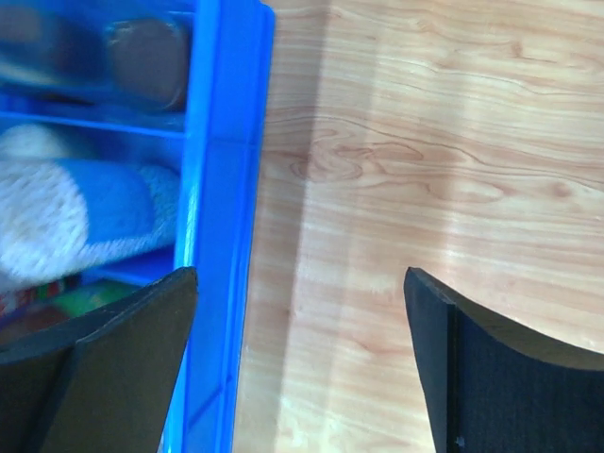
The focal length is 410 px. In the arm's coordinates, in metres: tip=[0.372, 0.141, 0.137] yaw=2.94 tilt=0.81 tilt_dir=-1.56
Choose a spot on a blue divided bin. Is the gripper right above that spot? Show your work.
Blue divided bin: at (203, 142)
Spot straight below the gripper: (346, 240)
Error right in the picture ≈ -0.053 m
Error up in the picture ≈ 0.054 m
Picture right, in the arm's axes = (cos(yaw), sin(yaw)) = (cos(2.94), sin(2.94)) = (-0.980, 0.200)
Picture up, in the arm's axes = (-sin(yaw), cos(yaw)) = (-0.200, -0.980)
Move = error right · picture right + error up · picture up = -0.053 · (-0.980, 0.200) + 0.054 · (-0.200, -0.980) = (0.041, -0.064) m
New position = tip + move = (0.372, 0.141) + (0.041, -0.064) = (0.413, 0.077) m
Length of the move = √(0.041² + (-0.064)²) = 0.076 m
Lined up (within 0.02 m)? 0.076 ≥ 0.02, so no
